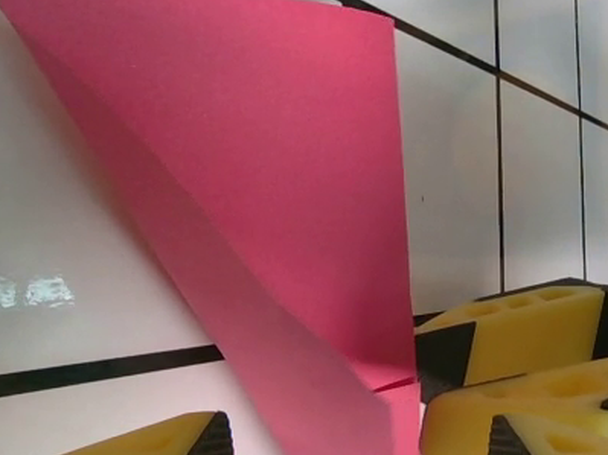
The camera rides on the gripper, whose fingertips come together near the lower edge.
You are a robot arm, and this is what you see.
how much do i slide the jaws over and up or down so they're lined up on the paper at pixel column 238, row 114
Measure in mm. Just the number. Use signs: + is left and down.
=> [+26, -36]
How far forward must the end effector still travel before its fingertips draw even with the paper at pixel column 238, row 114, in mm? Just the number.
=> 54
